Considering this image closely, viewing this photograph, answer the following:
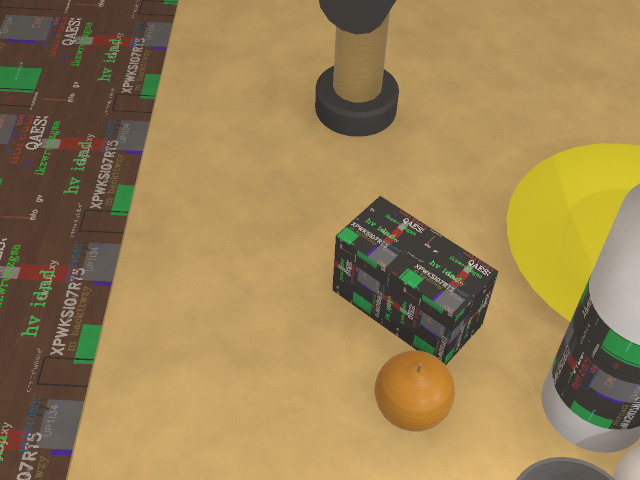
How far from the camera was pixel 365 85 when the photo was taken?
0.916m

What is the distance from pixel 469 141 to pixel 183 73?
12.74 inches

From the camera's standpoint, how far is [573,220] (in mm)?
881

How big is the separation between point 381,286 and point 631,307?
8.96 inches

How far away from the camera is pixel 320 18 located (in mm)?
1074

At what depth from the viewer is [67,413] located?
1.622 m

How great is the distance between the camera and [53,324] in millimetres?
1740

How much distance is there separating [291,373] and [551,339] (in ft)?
0.759

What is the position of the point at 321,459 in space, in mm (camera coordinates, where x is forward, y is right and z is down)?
(721, 1, 175)

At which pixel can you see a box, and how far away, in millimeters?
(412, 279), 735 millimeters

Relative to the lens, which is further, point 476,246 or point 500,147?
point 500,147

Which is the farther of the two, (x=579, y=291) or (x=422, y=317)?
(x=579, y=291)

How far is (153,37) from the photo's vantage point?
228.6cm

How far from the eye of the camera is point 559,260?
2.773ft

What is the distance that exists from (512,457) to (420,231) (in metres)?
0.198

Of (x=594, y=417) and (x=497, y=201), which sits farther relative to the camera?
(x=497, y=201)

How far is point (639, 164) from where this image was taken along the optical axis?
36.23 inches

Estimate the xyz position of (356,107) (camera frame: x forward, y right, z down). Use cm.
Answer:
(92.8, 3.7, -13.6)
